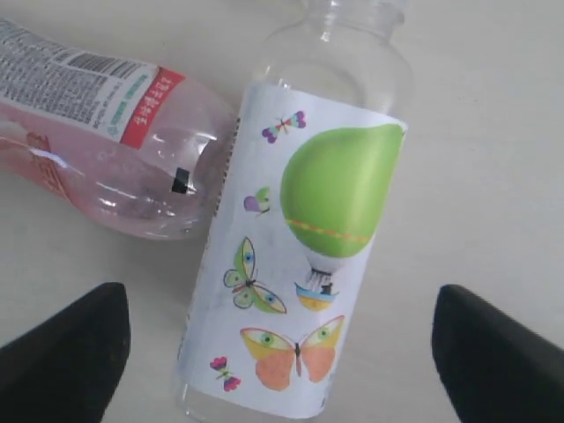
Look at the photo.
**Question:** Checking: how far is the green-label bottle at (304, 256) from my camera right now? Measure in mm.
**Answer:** I'd say 150 millimeters.

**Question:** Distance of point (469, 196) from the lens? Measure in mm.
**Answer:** I'd say 209 millimeters.

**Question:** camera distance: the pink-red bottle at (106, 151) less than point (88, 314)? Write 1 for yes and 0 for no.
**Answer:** 0

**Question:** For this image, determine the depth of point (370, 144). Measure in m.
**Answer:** About 0.148 meters from the camera.

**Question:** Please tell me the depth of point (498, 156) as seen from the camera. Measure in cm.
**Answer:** The depth is 20.7 centimeters.

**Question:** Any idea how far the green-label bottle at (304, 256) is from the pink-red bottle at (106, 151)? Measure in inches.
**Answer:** It's about 3.1 inches.

